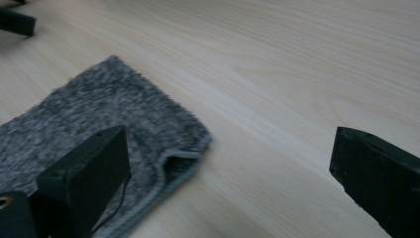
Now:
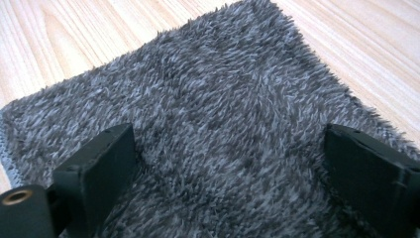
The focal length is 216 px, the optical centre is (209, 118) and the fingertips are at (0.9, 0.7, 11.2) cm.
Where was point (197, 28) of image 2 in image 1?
[74, 82]
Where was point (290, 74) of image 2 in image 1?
[131, 95]
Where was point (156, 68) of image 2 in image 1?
[49, 110]
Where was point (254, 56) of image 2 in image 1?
[109, 90]
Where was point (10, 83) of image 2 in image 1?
out of view
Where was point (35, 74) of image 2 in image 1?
out of view
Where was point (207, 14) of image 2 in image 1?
[80, 73]
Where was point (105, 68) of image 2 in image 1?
[20, 116]
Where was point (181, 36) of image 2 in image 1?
[65, 88]
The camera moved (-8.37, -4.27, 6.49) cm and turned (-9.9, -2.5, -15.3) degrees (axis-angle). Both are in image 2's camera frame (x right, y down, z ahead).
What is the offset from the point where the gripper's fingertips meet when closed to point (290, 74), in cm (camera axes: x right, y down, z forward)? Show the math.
Match in image 1: (131, 95)
Lens distortion: small
With the camera's turn undone = (131, 95) rotated by (9.9, 2.5, 15.3) degrees = (152, 38)
Parallax in x = 152 - 290 = -138 px
Pixels from centre = 152 - 209 = -57 px
Depth = (focal length × move right - pixels from centre × move ahead) / parallax = (216 × (-8.37) - (-57) × 6.49) / (-138) = (-1807.92 - (-369.93)) / (-138) = -1437.99 / (-138) = 10.4 cm
Right of the camera = (x - centre x) × depth / focal length = (290 - 209) × 10.4 / 216 = 3.9 cm
Down from the camera = (y - centre y) × depth / focal length = (74 - 118) × 10.4 / 216 = -2.1 cm
Offset = (right, down, depth) - fingertips = (3.9, -2.1, 10.4) - (0.9, 0.7, 11.2) = (3.0, -2.8, -0.8) cm
Would the fingertips close on that exact spot? no
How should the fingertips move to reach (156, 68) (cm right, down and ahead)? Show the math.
Match in image 1: (49, 110)
Lens distortion: small
With the camera's turn undone = (49, 110) rotated by (9.9, 2.5, 15.3) degrees = (70, 32)
Parallax in x = 70 - 156 = -86 px
Pixels from centre = 70 - 209 = -139 px
Depth = (focal length × move right - pixels from centre × move ahead) / parallax = (216 × (-8.37) - (-139) × 6.49) / (-86) = (-1807.92 - (-902.11)) / (-86) = -905.81 / (-86) = 10.5 cm
Right of the camera = (x - centre x) × depth / focal length = (156 - 209) × 10.5 / 216 = -2.6 cm
Down from the camera = (y - centre y) × depth / focal length = (68 - 118) × 10.5 / 216 = -2.4 cm
Offset = (right, down, depth) - fingertips = (-2.6, -2.4, 10.5) - (0.9, 0.7, 11.2) = (-3.5, -3.1, -0.7) cm
Would the fingertips close on that exact spot? no
